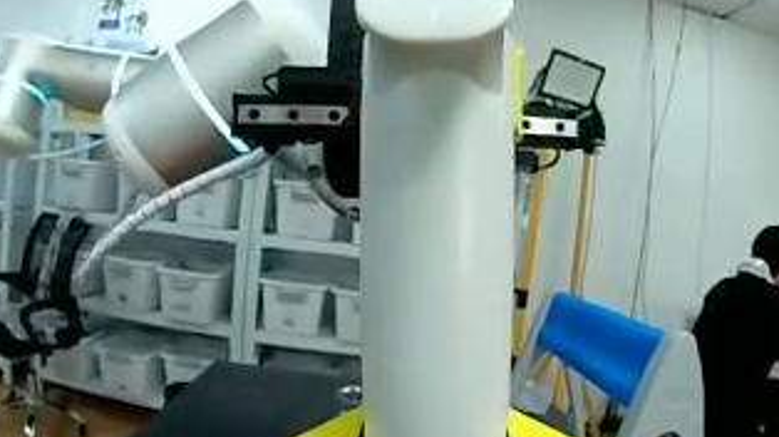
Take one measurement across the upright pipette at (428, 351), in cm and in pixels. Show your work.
Physical size ≈ 2.2 cm
Endpoints: (364, 352), (510, 350)
Apparent size = √((510 − 364)² + (352 − 350)²) = 146 px
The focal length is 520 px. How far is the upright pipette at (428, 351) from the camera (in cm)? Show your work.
Depth = focal length × physical size / apparent size = 520 × 2.2 / 146 = 7.8 cm
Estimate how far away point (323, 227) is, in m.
2.18
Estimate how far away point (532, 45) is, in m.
2.79
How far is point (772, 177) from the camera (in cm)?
294.5
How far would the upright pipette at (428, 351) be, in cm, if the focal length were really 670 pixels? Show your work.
Depth = focal length × physical size / apparent size = 670 × 2.2 / 146 = 10.1 cm
